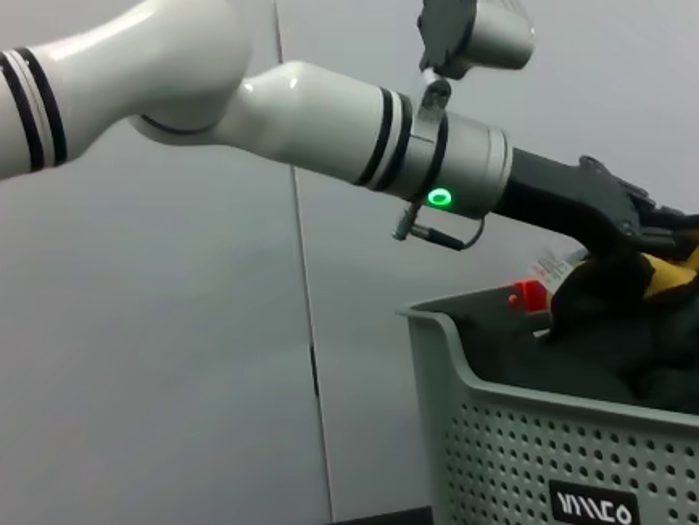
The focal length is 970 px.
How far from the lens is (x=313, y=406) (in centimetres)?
78.0

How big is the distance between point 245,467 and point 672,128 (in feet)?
1.502

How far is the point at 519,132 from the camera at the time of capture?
0.800 metres

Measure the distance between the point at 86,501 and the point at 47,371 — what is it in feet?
0.343

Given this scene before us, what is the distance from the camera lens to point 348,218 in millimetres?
774

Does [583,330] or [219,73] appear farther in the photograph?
[583,330]

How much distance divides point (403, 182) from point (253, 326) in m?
0.298

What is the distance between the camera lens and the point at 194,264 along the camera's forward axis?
2.468ft

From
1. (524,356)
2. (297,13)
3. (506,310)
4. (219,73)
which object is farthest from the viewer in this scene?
(297,13)

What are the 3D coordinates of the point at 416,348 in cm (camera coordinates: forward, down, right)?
(58.2, 5.2, 4.0)

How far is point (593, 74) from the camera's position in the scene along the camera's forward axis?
0.811 m

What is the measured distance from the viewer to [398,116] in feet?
1.592

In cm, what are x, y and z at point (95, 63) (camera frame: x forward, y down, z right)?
(41.1, -8.1, -10.4)

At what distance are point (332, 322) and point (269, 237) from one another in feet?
0.277

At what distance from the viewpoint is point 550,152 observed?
807 mm

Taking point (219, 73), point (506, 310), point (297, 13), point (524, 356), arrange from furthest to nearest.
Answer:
point (297, 13), point (506, 310), point (524, 356), point (219, 73)

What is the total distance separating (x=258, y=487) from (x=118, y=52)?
17.73 inches

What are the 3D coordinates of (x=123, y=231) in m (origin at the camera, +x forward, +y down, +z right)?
(0.740, -0.023, -0.168)

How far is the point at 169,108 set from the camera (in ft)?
1.422

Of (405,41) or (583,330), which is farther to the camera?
(405,41)

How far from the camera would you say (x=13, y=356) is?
733 millimetres

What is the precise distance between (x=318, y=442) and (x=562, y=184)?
0.347 metres
